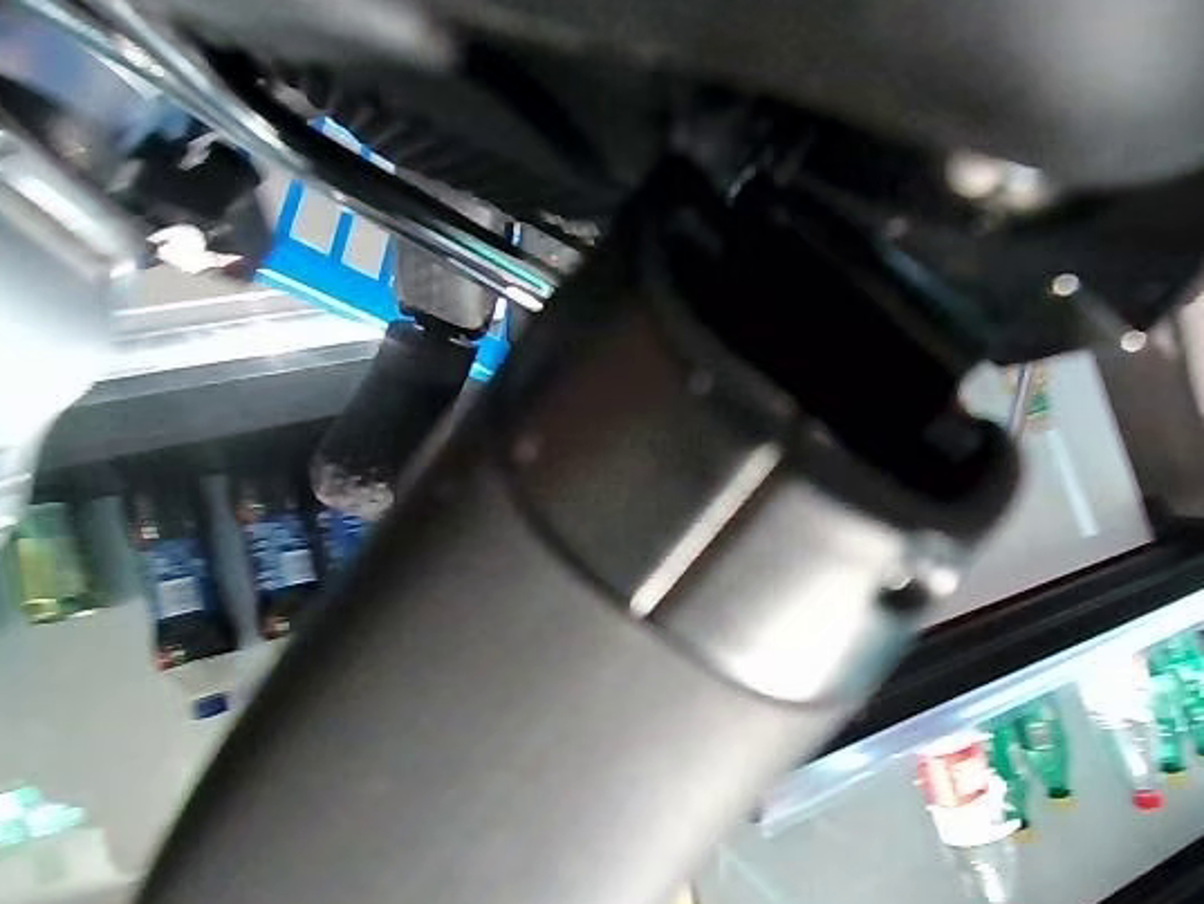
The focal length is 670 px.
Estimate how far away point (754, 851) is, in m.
0.78
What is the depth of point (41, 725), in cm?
60.4
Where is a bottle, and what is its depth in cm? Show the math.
Location: (57, 591)
Edge pixels: (35, 505), (61, 618)
Apparent size = √((61 − 35)² + (618 − 505)²) = 116 px
True size ≈ 10.4 cm
Depth = focal length × true size ÷ apparent size = 670 × 10.4 ÷ 116 = 60.1 cm
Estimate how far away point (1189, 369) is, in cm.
111.0
